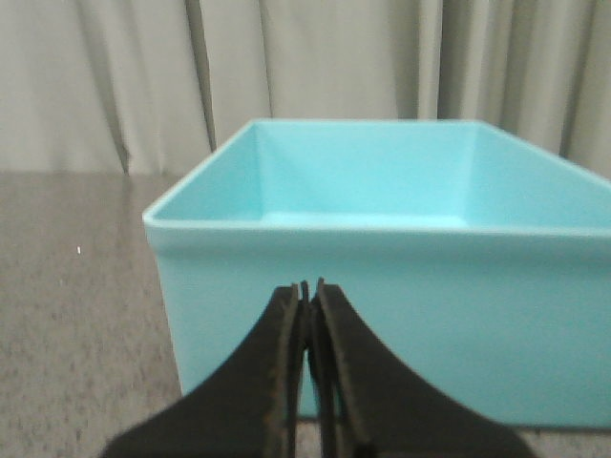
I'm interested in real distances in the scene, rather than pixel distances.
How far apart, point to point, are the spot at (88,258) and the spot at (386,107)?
420 mm

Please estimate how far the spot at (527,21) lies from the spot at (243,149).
454 mm

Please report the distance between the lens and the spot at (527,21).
633 mm

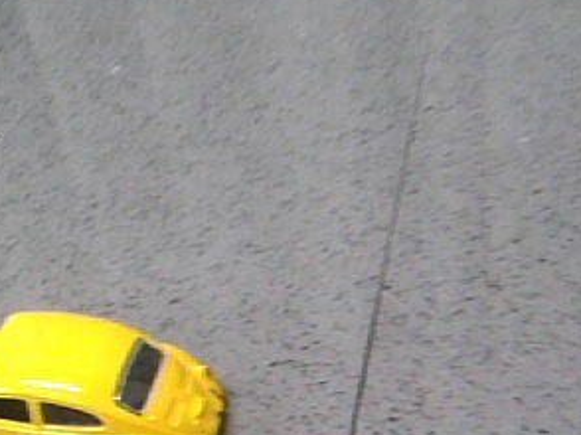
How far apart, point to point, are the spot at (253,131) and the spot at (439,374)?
164 mm

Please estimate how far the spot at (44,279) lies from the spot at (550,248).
196 mm

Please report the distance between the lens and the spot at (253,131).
447 mm

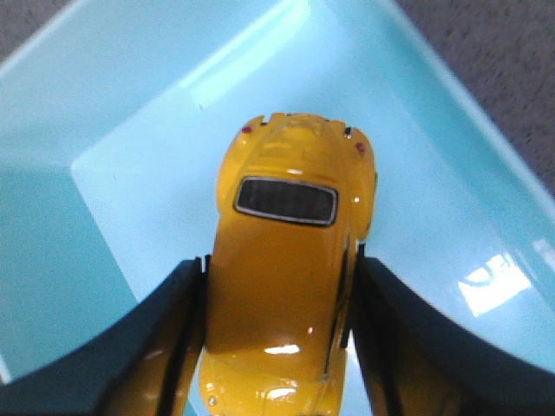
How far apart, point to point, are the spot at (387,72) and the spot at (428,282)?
122 mm

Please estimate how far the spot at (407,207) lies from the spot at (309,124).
140 mm

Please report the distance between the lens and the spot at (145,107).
290 mm

